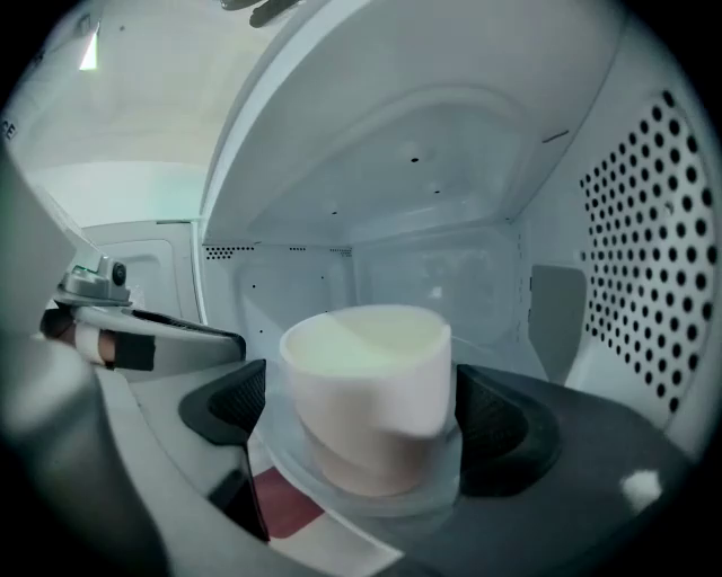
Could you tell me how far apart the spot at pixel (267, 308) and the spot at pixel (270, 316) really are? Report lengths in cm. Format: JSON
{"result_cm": 1.1}

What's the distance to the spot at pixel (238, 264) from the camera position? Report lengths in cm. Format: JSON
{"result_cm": 18.3}

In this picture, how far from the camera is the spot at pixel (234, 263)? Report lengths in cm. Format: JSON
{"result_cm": 17.8}

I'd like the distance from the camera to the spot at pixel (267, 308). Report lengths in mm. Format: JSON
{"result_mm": 214}

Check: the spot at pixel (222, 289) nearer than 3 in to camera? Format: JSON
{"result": false}

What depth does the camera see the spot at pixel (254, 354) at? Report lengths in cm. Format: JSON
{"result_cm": 19.3}

